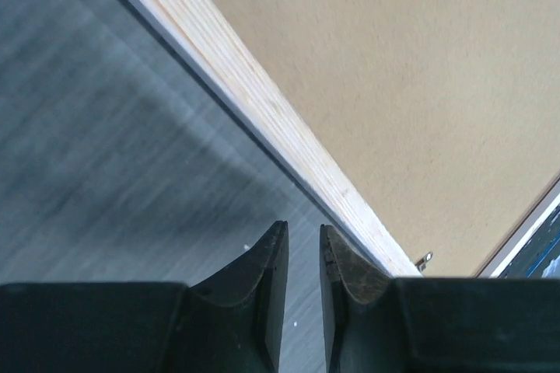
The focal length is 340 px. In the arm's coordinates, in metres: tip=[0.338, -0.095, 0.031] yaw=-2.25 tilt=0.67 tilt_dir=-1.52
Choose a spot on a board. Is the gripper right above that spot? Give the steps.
Board: at (449, 93)
Going straight down, the gripper lands at: (284, 213)
Offset right in the picture ≈ 0.107 m
Offset up in the picture ≈ 0.047 m
Picture right, in the arm's axes = (cos(yaw), sin(yaw)) = (cos(-2.25), sin(-2.25)) = (-0.628, -0.778)
Picture up, in the arm's axes = (-sin(yaw), cos(yaw)) = (0.778, -0.628)
Move = offset right · picture right + offset up · picture up = 0.107 · (-0.628, -0.778) + 0.047 · (0.778, -0.628) = (-0.031, -0.113) m
Target = tip + move = (0.338, -0.095) + (-0.031, -0.113) = (0.307, -0.208) m
Distance to move = √((-0.031)² + (-0.113)²) = 0.117 m
Lined up (within 0.02 m)? 0.117 ≥ 0.02, so no
